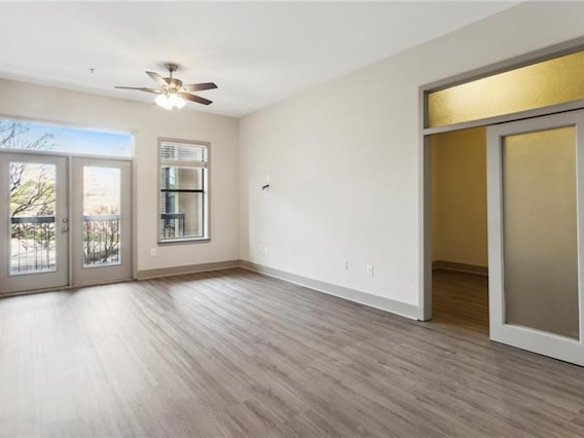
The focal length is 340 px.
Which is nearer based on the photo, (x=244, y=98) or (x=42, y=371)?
(x=42, y=371)

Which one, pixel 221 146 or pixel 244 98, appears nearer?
pixel 244 98

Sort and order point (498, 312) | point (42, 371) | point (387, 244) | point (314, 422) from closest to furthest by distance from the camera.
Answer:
1. point (314, 422)
2. point (42, 371)
3. point (498, 312)
4. point (387, 244)

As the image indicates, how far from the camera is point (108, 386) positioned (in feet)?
8.08

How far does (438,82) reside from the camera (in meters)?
3.81

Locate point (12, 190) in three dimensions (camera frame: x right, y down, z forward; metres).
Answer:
(-4.17, -0.42, 5.01)

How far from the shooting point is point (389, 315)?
4.17 meters

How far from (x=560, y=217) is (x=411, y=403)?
2.07 metres

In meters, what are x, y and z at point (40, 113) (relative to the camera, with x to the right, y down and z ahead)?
(-3.85, -1.61, 5.15)

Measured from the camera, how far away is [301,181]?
18.6 ft

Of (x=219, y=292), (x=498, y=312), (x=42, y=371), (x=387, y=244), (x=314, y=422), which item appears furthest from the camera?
(x=219, y=292)

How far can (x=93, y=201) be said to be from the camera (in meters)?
5.68

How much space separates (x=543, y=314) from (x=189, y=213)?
5.76 meters

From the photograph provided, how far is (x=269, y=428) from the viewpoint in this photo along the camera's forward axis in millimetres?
2028

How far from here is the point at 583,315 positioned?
287 centimetres

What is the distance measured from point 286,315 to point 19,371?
8.42 feet

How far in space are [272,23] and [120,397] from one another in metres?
3.56

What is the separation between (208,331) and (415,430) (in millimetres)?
2226

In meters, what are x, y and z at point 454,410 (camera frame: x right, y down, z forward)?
(1.04, 1.23, 2.24)

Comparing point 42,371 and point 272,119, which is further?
point 272,119

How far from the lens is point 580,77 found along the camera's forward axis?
2.91 m

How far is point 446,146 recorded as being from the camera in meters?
7.17

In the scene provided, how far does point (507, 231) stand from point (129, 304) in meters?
4.51
